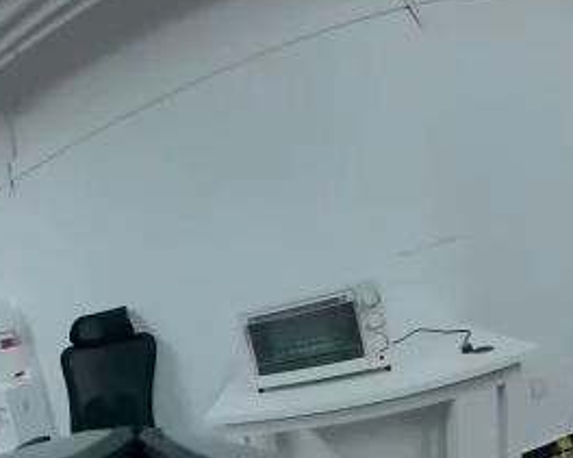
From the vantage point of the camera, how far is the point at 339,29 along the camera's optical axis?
1556 millimetres

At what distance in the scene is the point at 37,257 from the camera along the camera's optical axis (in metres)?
1.475

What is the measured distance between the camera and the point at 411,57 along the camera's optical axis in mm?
1517

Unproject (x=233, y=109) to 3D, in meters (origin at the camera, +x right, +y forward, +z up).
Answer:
(-0.220, 1.521, 0.557)

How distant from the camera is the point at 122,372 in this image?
1.242 meters

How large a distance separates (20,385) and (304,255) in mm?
1611

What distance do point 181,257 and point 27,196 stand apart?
3.593ft

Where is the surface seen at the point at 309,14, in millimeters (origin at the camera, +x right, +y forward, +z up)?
(177, 1580, 1042)

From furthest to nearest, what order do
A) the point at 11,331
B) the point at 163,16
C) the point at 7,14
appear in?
the point at 163,16
the point at 11,331
the point at 7,14

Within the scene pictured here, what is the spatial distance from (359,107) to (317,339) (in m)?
1.018

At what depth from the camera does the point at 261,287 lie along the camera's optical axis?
1.404 m

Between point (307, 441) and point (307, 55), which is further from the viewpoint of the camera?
point (307, 55)

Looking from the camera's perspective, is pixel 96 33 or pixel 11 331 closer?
pixel 11 331

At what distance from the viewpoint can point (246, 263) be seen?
1.418 m

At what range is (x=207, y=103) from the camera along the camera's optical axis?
1.536 meters

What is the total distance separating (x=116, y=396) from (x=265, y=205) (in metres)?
1.080

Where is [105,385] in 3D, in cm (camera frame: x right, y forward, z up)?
(-77.0, 121.0, -71.3)

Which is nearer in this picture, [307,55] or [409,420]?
[409,420]

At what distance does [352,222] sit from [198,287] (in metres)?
0.705

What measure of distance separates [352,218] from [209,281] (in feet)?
2.149

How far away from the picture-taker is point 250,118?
151.1 cm

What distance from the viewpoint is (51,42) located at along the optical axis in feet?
5.617

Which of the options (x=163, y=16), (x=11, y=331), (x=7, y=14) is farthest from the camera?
(x=163, y=16)
